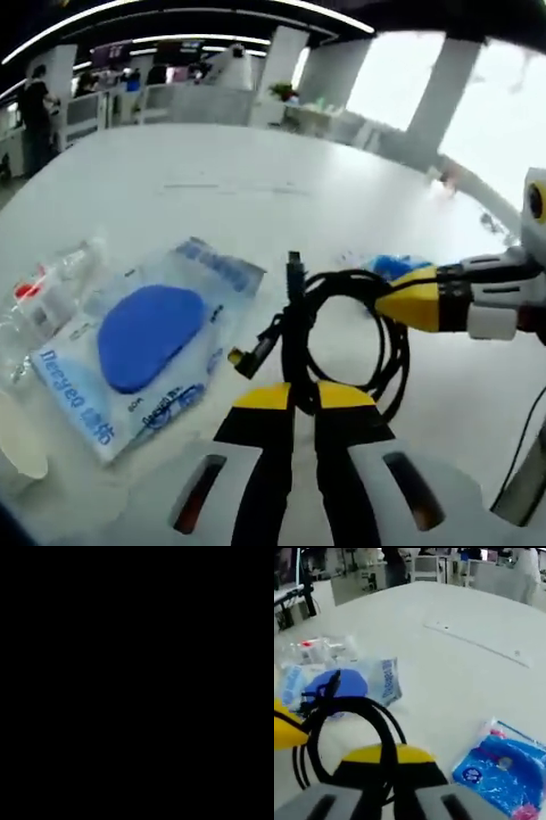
<question>Which is closest to the camera between pixel (513, 634) and pixel (506, 574)? Tell me briefly.</question>
<answer>Pixel (513, 634), it seems.</answer>
<question>Which is closest to the camera between the blue packet at (508, 770) and pixel (484, 710)? Tell me briefly.</question>
<answer>The blue packet at (508, 770), it seems.</answer>
<question>Which is closest to the camera between pixel (421, 661) and pixel (427, 712)? Tell me briefly.</question>
<answer>Pixel (427, 712), it seems.</answer>
